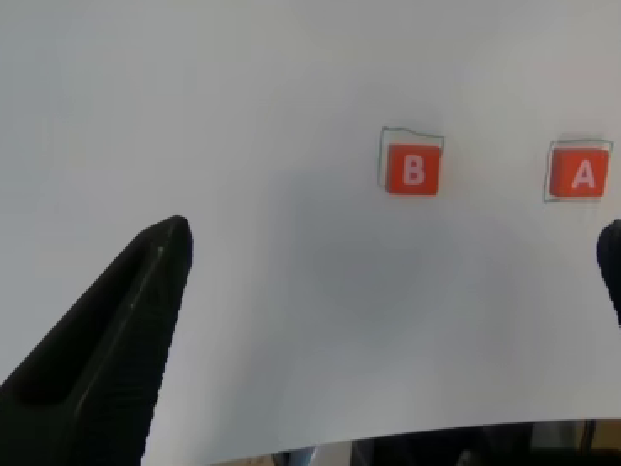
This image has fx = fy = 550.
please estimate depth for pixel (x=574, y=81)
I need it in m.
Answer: 0.33
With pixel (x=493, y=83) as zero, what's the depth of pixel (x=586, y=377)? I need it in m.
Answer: 0.05
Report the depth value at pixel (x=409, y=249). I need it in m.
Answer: 0.35
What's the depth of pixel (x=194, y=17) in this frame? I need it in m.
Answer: 0.32
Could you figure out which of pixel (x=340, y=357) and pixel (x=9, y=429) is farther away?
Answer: pixel (x=340, y=357)
